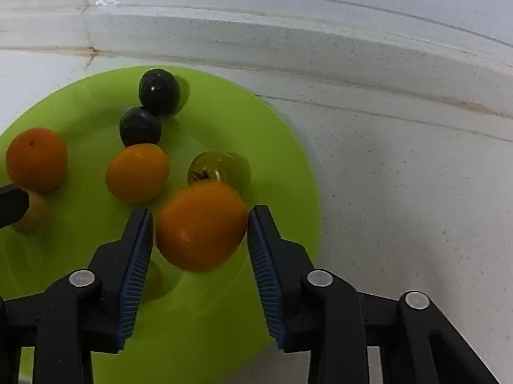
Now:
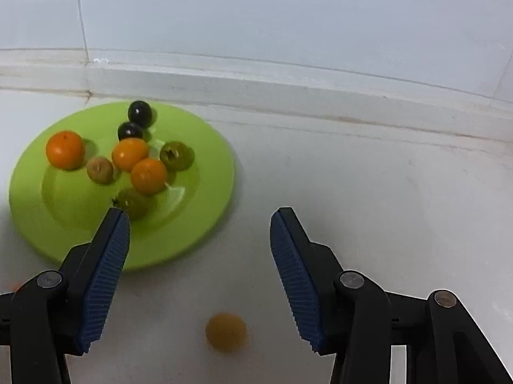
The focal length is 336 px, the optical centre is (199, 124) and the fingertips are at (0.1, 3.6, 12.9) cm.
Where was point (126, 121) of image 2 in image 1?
[136, 106]
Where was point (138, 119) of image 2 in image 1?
[156, 103]
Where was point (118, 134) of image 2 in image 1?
[121, 131]
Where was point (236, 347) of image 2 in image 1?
out of view
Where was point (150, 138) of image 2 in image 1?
[176, 134]
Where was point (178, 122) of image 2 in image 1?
[224, 103]
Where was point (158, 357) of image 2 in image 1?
out of view
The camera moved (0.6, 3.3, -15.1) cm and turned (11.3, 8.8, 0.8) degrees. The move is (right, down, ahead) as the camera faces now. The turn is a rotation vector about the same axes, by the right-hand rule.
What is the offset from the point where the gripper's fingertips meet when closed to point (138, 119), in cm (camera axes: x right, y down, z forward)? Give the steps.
Match in image 1: (156, 103)
Lens distortion: small
Without the rotation = (156, 103) rotated by (-11.3, -8.8, -0.8) degrees = (102, 171)
Parallax in y = 171 − 119 = 52 px
Pixels from centre = 171 − 124 = 47 px
Depth = (focal length × move down − pixels from centre × move ahead) / parallax = (336 × 3.3 − 47 × (-15.1)) / 52 = (1108.8 − (-709.7)) / 52 = 1818.5 / 52 = 35.0 cm
Right of the camera = (x − centre x) × depth / focal length = (138 − 199) × 35.0 / 336 = -6.4 cm
Down from the camera = (y − centre y) × depth / focal length = (119 − 124) × 35.0 / 336 = -0.5 cm
From the fingertips = (right, down, depth) − fingertips = (-6.4, -0.5, 35.0) − (0.1, 3.6, 12.9) = (-6.5, -4.1, 22.1) cm
If I closed now, would that point be between the fingertips? no
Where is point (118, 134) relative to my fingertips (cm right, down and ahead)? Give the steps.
Match in image 1: (121, 131)
Lens distortion: small
Without the rotation = (121, 131) rotated by (-11.3, -8.8, -0.8) degrees = (62, 202)
Parallax in y = 202 − 134 = 68 px
Pixels from centre = 202 − 124 = 78 px
Depth = (focal length × move down − pixels from centre × move ahead) / parallax = (336 × 3.3 − 78 × (-15.1)) / 68 = (1108.8 − (-1177.8)) / 68 = 2286.6 / 68 = 33.6 cm
Right of the camera ≈ -8.3 cm
Down from the camera ≈ 1.0 cm
From the fingertips = (right, down, depth) − fingertips = (-8.3, 1.0, 33.6) − (0.1, 3.6, 12.9) = (-8.4, -2.6, 20.7) cm
If I closed now, would that point be between the fingertips? no
